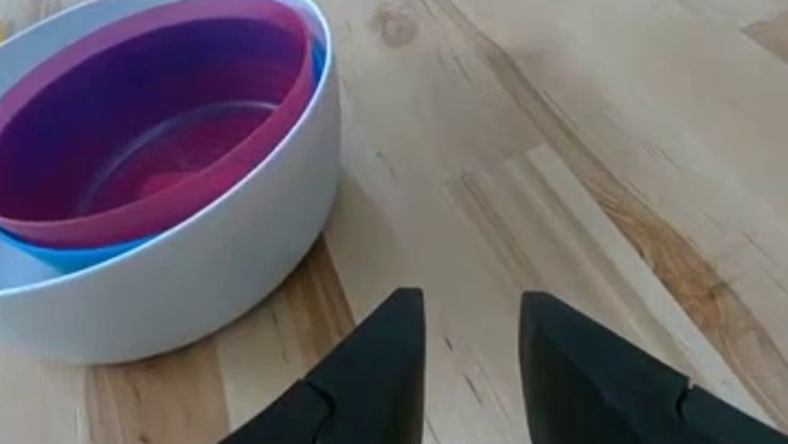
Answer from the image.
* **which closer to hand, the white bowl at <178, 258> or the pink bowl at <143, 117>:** white bowl
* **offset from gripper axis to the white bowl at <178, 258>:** 2.8 inches left, 0.8 inches down
